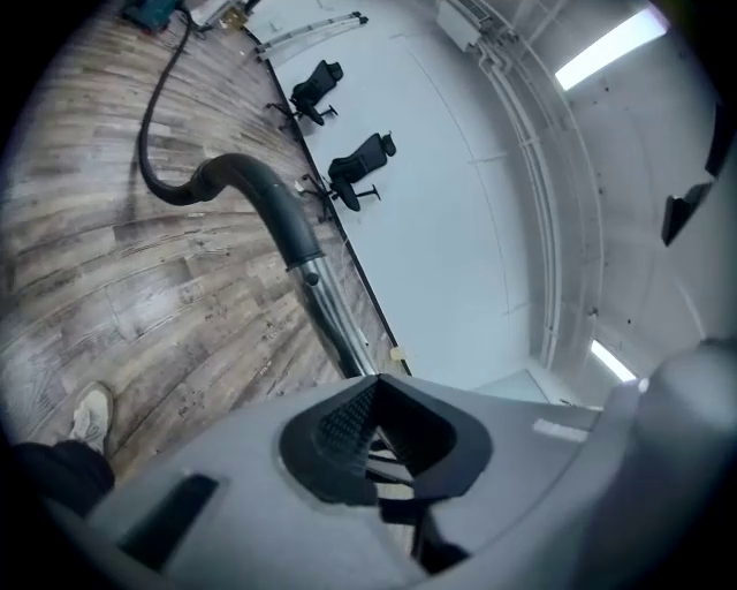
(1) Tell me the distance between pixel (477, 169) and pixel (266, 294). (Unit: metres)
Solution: That's roughly 2.78m.
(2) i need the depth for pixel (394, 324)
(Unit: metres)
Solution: Somewhere near 2.77m.
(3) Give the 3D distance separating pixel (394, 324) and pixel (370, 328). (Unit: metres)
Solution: The distance is about 0.73m.
